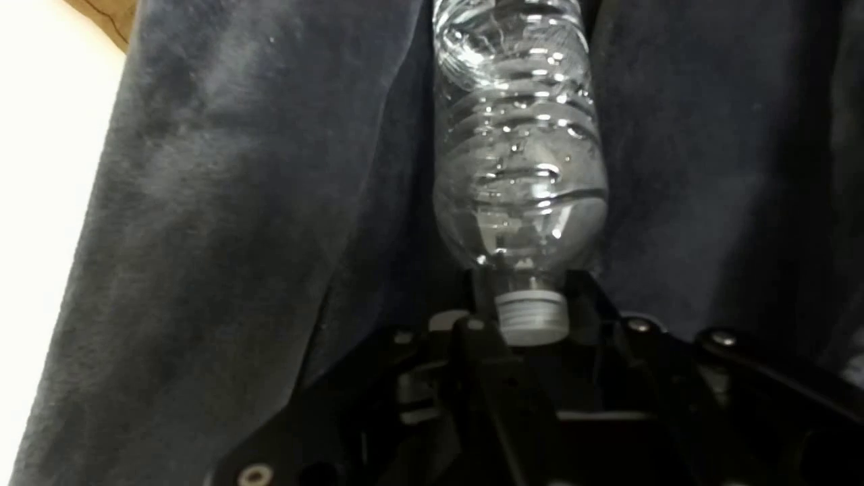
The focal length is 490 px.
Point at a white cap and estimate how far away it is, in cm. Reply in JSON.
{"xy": [532, 309], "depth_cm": 15.3}
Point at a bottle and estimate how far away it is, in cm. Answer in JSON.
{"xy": [520, 171], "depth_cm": 15.8}
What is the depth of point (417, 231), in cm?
20.5
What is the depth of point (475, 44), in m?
0.18
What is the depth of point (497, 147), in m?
0.16
